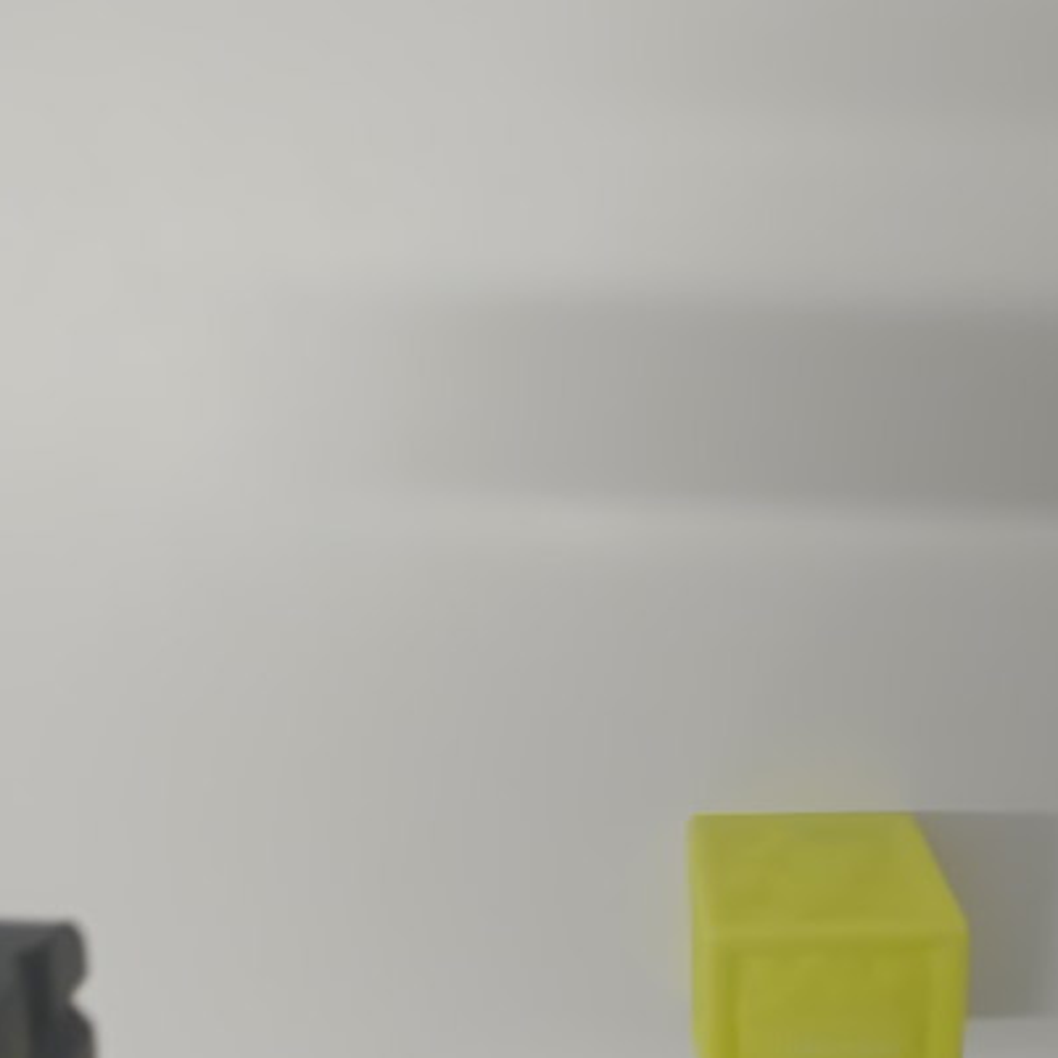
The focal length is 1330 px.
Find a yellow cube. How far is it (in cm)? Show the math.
Position in the image: (829, 932)
Edges: (694, 988), (963, 984)
Size in pixels = sqrt((963 - 694)^2 + (988 - 984)^2) = 269 px
Real size: about 5.6 cm
Depth = focal length * real size / size in pixels = 1330 * 5.6 / 269 = 27.7 cm
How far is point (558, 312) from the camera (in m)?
0.289
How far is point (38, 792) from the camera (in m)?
0.318
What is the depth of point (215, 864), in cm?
32.4
